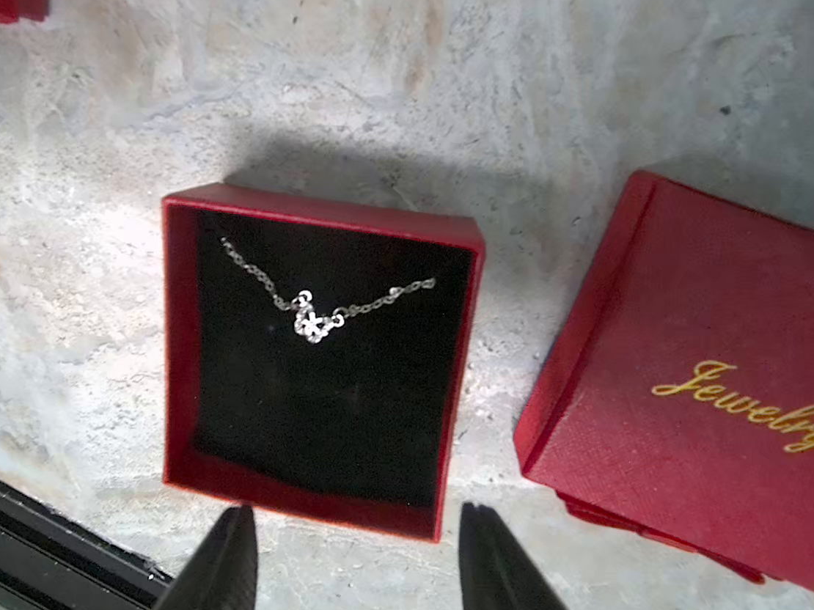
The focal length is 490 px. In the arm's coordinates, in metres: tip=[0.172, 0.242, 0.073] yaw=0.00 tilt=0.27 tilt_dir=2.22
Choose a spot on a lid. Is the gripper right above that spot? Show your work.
Lid: pixel (758, 382)
Where the gripper would land: (382, 385)
Error right in the image ≈ 0.094 m
Error up in the image ≈ 0.015 m
Image right, in the arm's axes = (cos(yaw), sin(yaw)) = (cos(0.00), sin(0.00)) = (1.000, 0.000)
Image up, in the arm's axes = (-sin(yaw), cos(yaw)) = (0.000, 1.000)
Move = error right · image right + error up · image up = 0.094 · (1.000, 0.000) + 0.015 · (0.000, 1.000) = (0.094, 0.015) m
New position = tip + move = (0.172, 0.242) + (0.094, 0.015) = (0.266, 0.257) m
Distance to move = √(0.094² + 0.015²) = 0.095 m
Lined up (within 0.02 m)? 0.095 ≥ 0.02, so no
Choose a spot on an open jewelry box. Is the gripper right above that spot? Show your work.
Open jewelry box: pixel (177, 354)
Where the gripper would land: (382, 385)
Error right in the image ≈ -0.061 m
Error up in the image ≈ 0.009 m
Image right, in the arm's axes = (cos(yaw), sin(yaw)) = (cos(0.00), sin(0.00)) = (1.000, 0.000)
Image up, in the arm's axes = (-sin(yaw), cos(yaw)) = (0.000, 1.000)
Move = error right · image right + error up · image up = -0.061 · (1.000, 0.000) + 0.009 · (0.000, 1.000) = (-0.061, 0.009) m
New position = tip + move = (0.172, 0.242) + (-0.061, 0.009) = (0.111, 0.251) m
Distance to move = √((-0.061)² + 0.009²) = 0.062 m
Lined up (within 0.02 m)? 0.062 ≥ 0.02, so no
